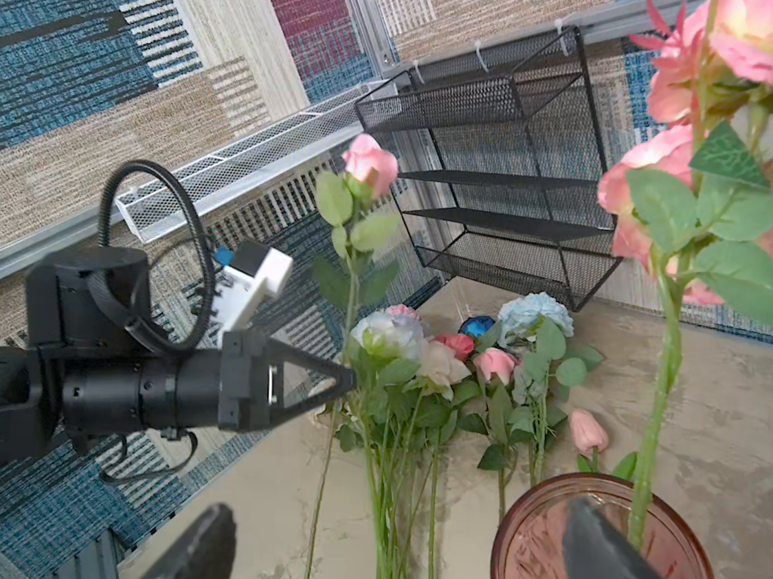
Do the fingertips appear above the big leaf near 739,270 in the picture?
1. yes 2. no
2
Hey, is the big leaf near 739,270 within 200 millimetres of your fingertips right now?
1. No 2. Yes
2
